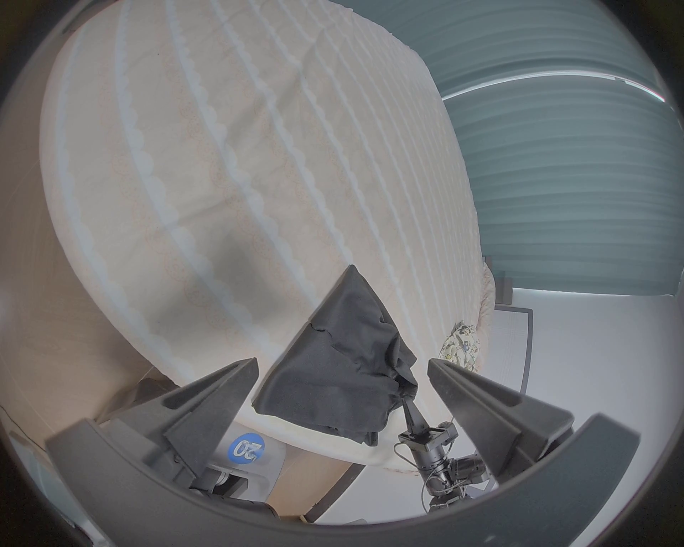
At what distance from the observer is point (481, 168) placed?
1.071m

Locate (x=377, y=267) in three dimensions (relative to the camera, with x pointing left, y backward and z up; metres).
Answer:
(-0.060, -0.306, 0.011)

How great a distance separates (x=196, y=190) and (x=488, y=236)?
193.1 cm

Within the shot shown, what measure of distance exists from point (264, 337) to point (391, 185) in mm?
336

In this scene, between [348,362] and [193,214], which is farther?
[348,362]

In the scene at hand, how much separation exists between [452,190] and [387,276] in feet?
1.951

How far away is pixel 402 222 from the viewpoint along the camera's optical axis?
14.16 inches

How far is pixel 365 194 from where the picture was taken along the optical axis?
28.0 cm

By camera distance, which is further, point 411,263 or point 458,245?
point 458,245

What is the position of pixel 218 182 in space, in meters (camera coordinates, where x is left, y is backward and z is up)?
(0.114, -0.142, 0.085)

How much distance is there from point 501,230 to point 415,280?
1.519 metres

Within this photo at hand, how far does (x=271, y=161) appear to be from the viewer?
0.176 m

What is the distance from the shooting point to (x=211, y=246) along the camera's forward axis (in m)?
0.144

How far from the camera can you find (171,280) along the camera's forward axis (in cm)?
12.2

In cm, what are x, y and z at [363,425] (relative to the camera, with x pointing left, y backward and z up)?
(-3.9, -26.1, -25.9)

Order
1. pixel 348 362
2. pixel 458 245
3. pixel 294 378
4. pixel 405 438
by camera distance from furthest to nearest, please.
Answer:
pixel 458 245 → pixel 405 438 → pixel 348 362 → pixel 294 378

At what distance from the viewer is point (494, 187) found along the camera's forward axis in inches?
43.16

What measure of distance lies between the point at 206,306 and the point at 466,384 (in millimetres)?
191

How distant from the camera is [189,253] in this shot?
13.1 centimetres

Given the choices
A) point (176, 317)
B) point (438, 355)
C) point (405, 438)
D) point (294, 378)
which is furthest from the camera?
point (438, 355)

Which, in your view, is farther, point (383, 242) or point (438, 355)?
point (438, 355)

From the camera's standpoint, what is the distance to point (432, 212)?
47.7 centimetres

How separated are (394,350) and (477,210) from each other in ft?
5.250
